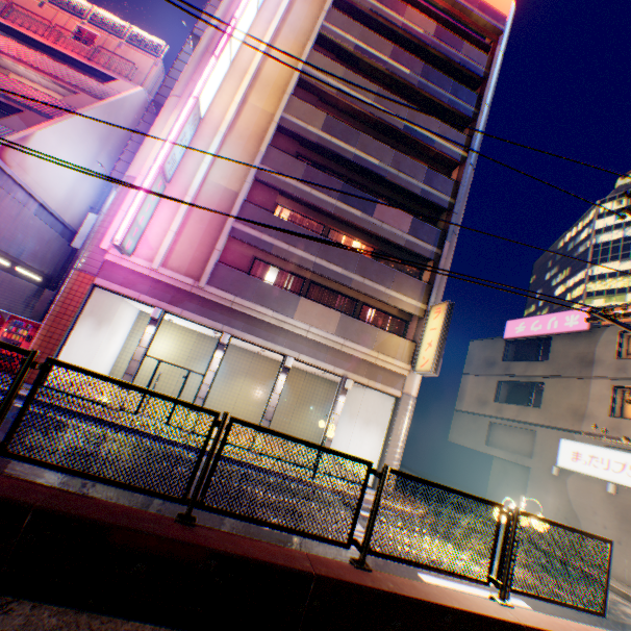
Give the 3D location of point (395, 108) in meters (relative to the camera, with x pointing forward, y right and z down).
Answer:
(18.02, 4.32, -11.23)

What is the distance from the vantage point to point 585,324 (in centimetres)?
1923

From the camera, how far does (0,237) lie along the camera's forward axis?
46.0ft

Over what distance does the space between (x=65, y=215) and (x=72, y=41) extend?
39.8ft

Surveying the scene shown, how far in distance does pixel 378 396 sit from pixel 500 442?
10.8 meters

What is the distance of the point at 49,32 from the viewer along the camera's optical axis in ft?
66.0

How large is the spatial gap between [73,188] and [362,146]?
1526 cm

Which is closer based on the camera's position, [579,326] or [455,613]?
[455,613]

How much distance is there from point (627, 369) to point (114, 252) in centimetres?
2436

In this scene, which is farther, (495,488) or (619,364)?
(495,488)

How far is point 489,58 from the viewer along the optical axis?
67.3ft

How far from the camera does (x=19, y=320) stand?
1280 cm

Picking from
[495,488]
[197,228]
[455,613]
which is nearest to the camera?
[455,613]

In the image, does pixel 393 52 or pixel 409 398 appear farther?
pixel 393 52

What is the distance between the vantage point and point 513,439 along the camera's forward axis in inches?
843

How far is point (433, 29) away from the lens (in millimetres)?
19652

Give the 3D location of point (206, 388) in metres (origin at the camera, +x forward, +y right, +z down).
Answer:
(13.67, -4.47, 3.01)

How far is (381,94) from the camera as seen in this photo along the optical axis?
58.8 ft

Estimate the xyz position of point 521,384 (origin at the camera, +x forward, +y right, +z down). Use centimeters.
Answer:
(2303, 1415, 477)

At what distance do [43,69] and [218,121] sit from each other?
10.3 metres

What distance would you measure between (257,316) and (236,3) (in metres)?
15.6

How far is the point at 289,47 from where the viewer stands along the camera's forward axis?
56.1 feet

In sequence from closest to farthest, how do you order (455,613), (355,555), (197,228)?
1. (455,613)
2. (355,555)
3. (197,228)
